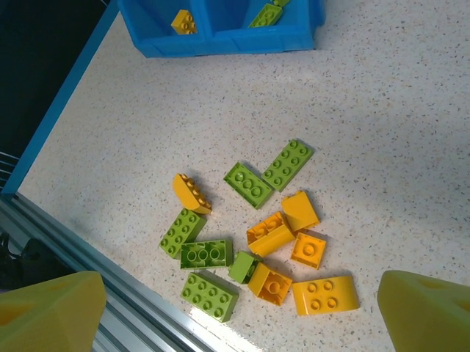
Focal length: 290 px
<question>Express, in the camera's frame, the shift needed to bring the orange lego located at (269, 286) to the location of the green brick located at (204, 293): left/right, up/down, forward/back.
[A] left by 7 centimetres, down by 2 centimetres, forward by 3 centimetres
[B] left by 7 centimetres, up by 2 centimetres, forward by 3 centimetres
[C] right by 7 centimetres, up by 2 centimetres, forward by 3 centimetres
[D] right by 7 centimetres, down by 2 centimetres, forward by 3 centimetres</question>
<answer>A</answer>
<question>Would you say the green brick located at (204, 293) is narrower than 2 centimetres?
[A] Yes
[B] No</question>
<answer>B</answer>
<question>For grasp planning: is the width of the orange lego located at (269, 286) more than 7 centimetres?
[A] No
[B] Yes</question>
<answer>A</answer>
